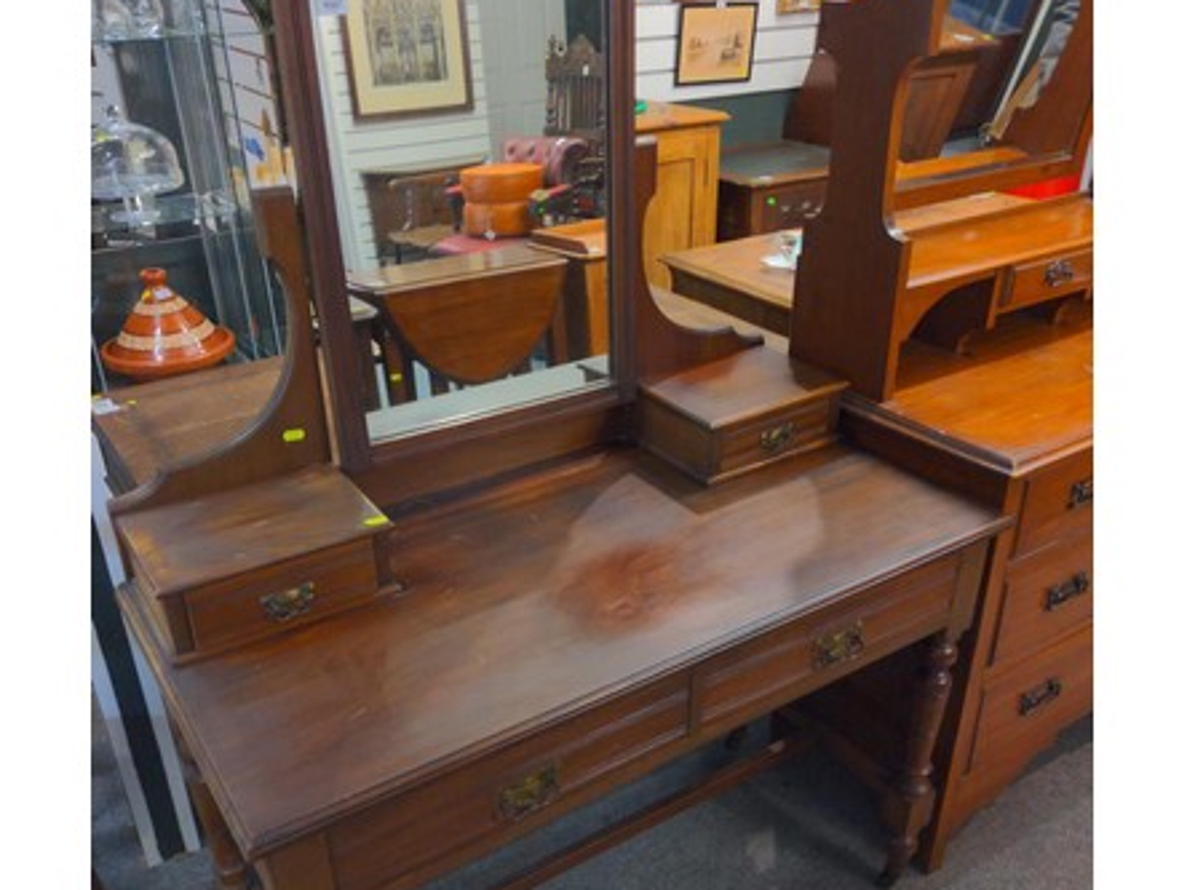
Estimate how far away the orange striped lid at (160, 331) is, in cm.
190.5
